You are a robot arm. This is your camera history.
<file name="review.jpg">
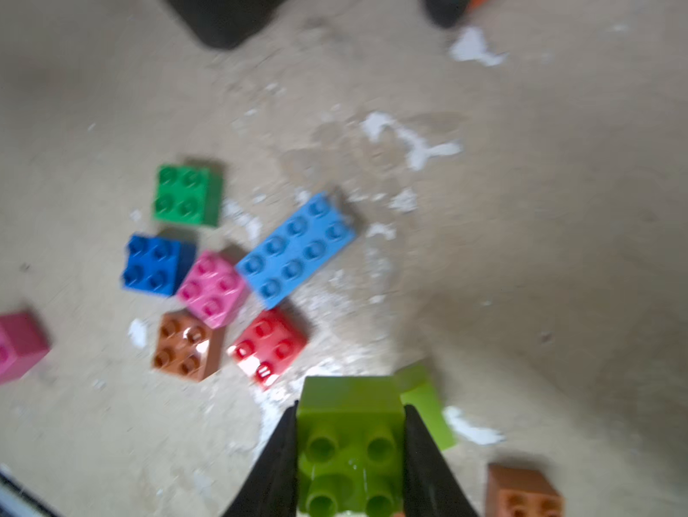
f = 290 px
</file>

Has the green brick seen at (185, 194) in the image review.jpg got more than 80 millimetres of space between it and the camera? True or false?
True.
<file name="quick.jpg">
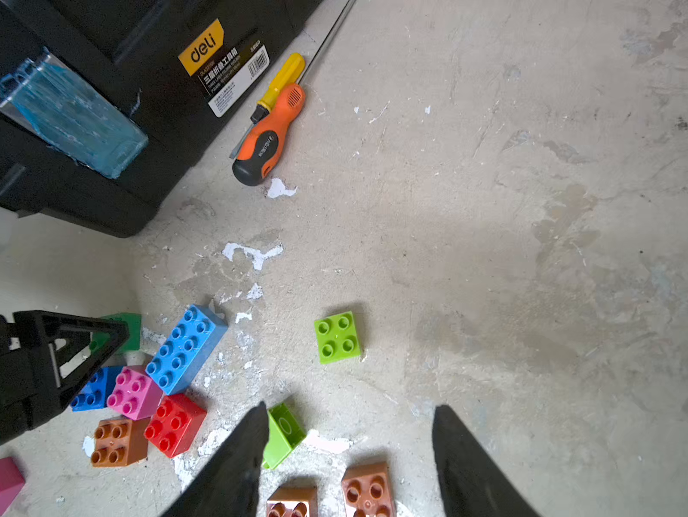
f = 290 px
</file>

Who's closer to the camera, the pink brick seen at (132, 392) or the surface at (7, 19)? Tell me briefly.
The surface at (7, 19), by the look of it.
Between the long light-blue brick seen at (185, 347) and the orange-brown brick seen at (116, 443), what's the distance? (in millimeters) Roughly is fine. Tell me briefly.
Just about 87 millimetres.
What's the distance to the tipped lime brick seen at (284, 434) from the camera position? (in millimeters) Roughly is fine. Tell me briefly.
Around 206 millimetres.
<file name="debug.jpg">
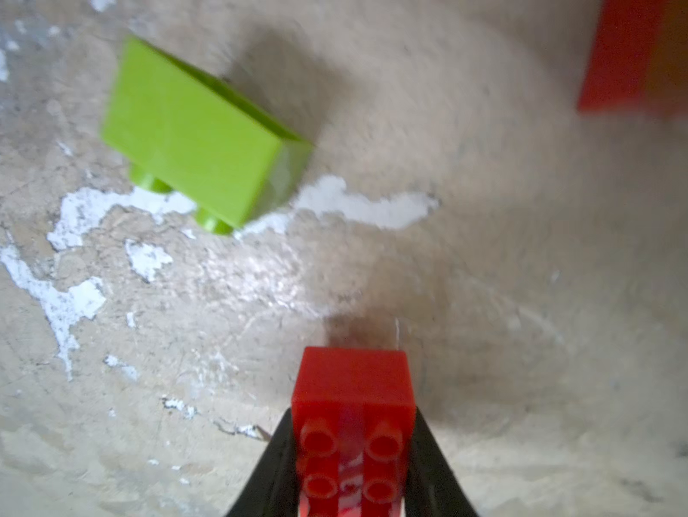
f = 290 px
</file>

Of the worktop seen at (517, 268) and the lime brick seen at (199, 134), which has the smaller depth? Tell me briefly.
The lime brick is closer.
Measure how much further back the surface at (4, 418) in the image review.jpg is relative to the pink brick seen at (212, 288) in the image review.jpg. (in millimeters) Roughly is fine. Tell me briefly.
33 millimetres behind.
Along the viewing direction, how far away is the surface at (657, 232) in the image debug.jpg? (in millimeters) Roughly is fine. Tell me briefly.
It's 81 millimetres away.
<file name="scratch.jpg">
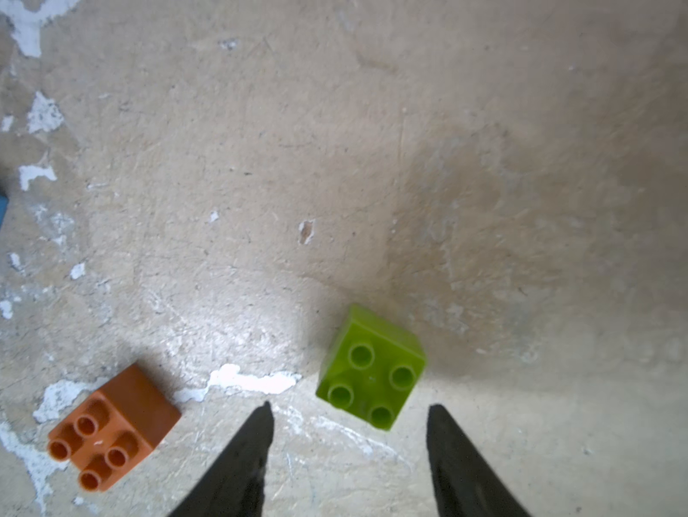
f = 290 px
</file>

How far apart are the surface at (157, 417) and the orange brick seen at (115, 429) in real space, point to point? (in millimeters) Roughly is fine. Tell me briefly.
14 millimetres or so.
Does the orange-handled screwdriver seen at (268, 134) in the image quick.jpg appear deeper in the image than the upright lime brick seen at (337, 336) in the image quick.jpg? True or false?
True.
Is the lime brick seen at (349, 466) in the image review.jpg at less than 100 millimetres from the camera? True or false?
True.
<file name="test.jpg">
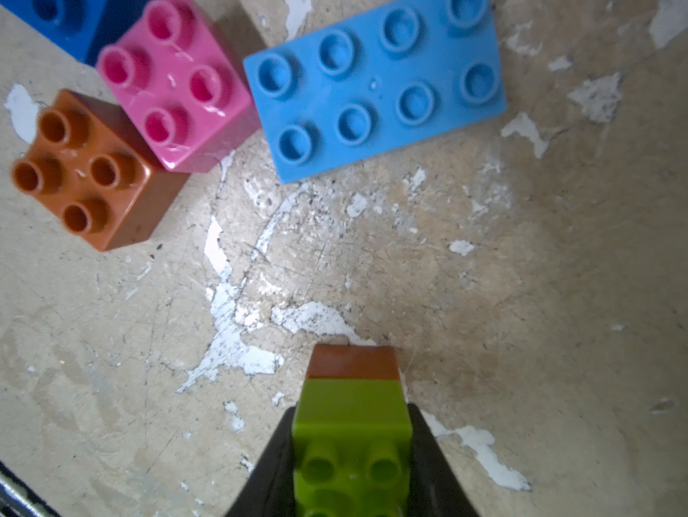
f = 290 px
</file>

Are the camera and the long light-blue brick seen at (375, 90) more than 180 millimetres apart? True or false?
False.
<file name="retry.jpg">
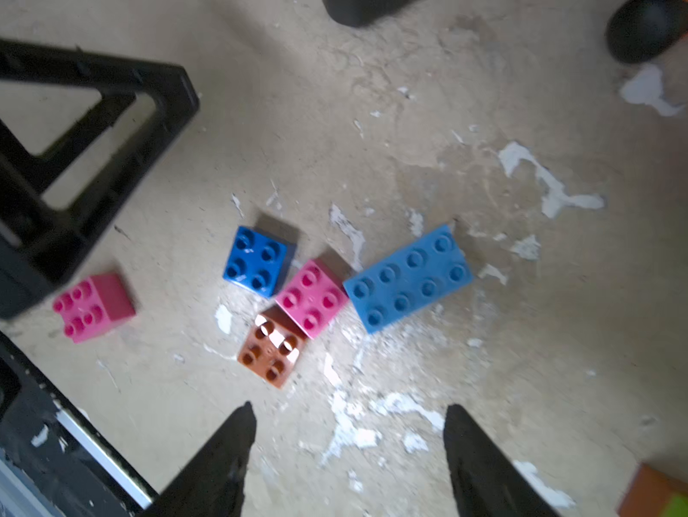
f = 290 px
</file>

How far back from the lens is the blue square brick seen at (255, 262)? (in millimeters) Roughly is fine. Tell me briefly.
It's roughly 170 millimetres from the lens.
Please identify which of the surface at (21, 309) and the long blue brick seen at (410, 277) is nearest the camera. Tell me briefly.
The surface at (21, 309), by the look of it.
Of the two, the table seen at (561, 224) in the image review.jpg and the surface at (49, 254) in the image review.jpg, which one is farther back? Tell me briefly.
The surface at (49, 254) in the image review.jpg, I'd say.
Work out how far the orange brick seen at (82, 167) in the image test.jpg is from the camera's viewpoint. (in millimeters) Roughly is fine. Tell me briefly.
About 86 millimetres from the camera.
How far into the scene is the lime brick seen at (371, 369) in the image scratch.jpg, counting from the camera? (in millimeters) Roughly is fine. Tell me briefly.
Estimated at 91 millimetres.
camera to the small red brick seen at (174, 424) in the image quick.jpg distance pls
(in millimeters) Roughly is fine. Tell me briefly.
Roughly 229 millimetres from the viewpoint.
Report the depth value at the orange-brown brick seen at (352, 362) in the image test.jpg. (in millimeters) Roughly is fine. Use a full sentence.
The orange-brown brick seen at (352, 362) in the image test.jpg sits about 104 millimetres away.
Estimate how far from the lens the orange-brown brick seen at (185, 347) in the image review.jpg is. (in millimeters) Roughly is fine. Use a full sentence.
The camera is 170 millimetres from the orange-brown brick seen at (185, 347) in the image review.jpg.
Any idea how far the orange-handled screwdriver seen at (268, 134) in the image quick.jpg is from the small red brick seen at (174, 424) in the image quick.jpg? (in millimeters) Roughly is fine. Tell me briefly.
Looks like 241 millimetres.
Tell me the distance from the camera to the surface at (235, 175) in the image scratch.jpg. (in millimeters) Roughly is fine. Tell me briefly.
Close to 116 millimetres.
